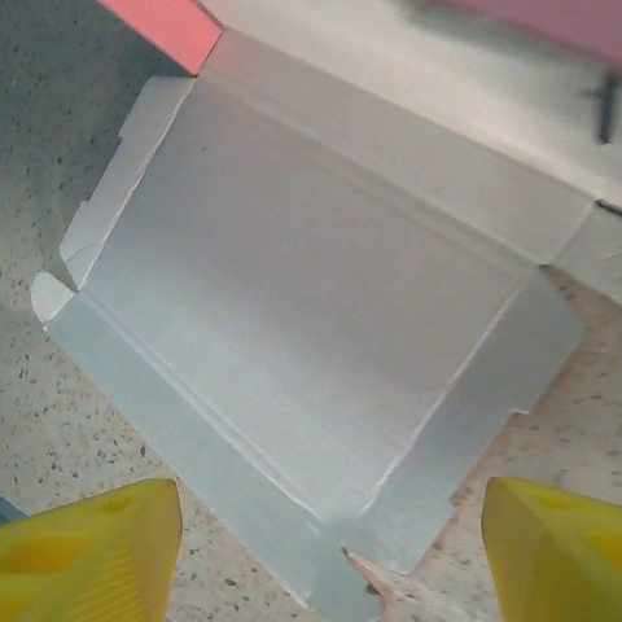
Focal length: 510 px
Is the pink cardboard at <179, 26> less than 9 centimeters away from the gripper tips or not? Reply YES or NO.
NO.
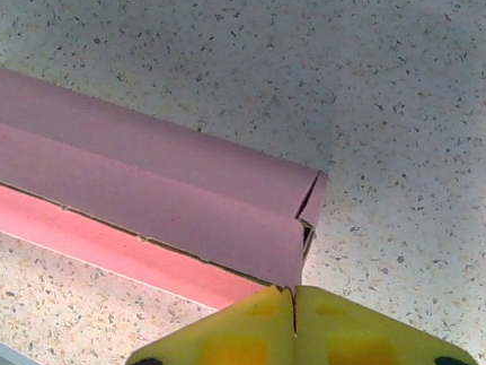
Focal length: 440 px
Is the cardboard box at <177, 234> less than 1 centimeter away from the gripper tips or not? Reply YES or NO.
NO.
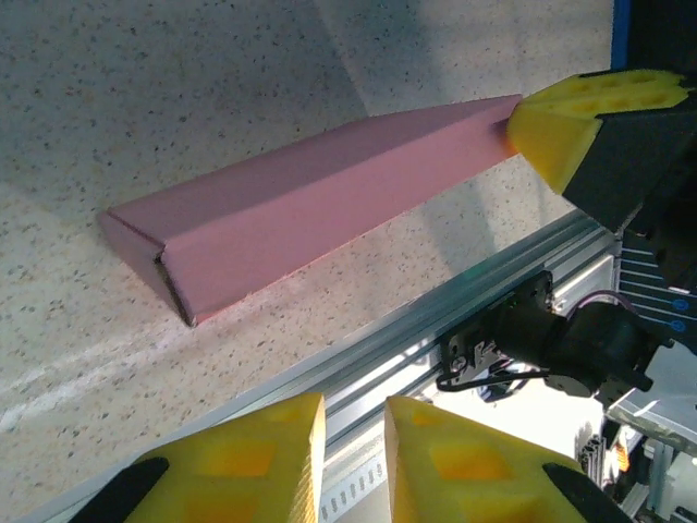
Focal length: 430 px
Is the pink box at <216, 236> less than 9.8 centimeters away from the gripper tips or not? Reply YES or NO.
YES.
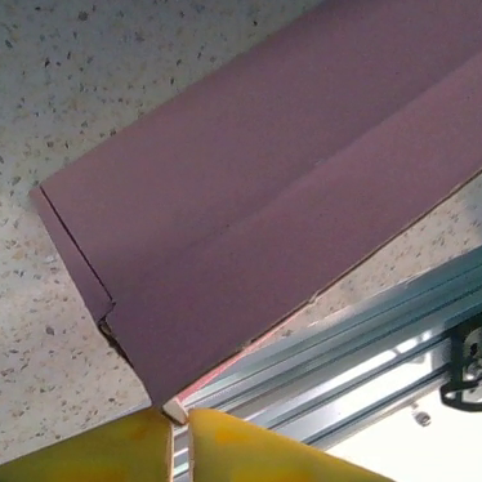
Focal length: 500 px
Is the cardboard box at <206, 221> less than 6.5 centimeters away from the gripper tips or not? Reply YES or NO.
YES.
